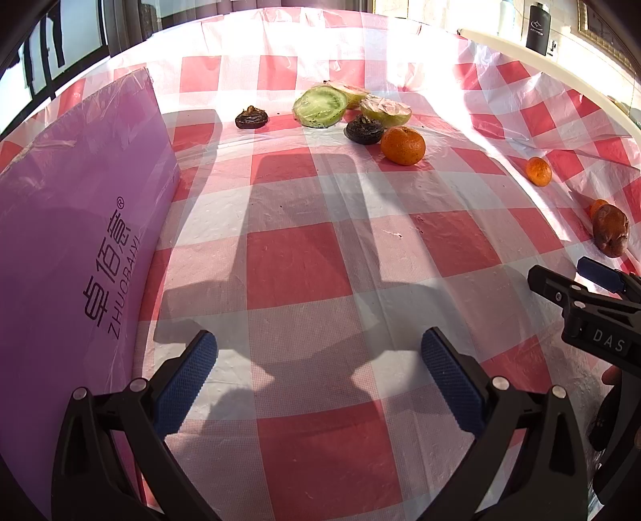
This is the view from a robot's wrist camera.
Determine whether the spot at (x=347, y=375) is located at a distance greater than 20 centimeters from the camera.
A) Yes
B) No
B

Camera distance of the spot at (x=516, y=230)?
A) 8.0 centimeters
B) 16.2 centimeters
B

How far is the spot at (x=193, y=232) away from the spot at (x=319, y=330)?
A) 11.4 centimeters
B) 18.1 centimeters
A

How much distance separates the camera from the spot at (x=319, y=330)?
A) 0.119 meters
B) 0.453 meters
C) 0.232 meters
A

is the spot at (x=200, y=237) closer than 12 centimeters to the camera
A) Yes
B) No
B

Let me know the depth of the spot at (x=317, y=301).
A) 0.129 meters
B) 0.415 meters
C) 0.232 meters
A

